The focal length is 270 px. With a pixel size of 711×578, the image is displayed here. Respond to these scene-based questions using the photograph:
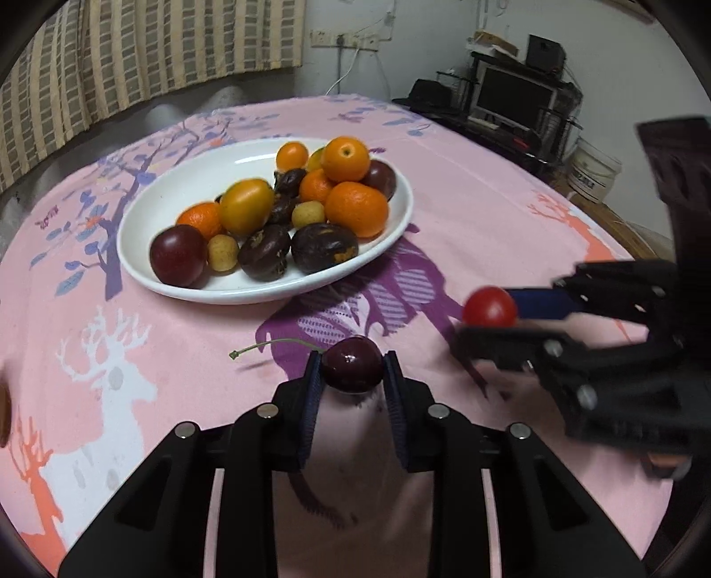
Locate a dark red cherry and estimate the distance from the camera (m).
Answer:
[352, 363], 0.107 m

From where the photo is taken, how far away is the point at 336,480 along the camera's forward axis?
4.12 inches

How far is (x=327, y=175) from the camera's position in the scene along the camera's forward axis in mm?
193

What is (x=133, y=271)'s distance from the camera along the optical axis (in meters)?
0.128

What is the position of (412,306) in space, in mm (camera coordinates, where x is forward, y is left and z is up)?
(176, -39, -9)

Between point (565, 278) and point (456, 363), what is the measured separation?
81 millimetres

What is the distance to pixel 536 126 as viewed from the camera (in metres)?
0.821

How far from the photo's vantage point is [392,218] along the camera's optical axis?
206 mm

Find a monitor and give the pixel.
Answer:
(516, 98)

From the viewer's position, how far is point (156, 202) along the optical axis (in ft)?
0.685

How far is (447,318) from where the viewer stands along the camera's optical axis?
17.0 cm

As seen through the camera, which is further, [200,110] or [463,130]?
[463,130]

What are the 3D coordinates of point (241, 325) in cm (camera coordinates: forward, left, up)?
(15.4, 6.6, -2.0)

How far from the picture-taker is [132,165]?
1.009 ft

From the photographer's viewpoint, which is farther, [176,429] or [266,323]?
[266,323]

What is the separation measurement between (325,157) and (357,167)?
25 millimetres

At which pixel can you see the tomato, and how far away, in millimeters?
[490, 307], 116 millimeters

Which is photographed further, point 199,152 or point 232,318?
point 199,152

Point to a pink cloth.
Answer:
(467,214)

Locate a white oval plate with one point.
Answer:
[178, 209]

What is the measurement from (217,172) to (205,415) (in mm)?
257
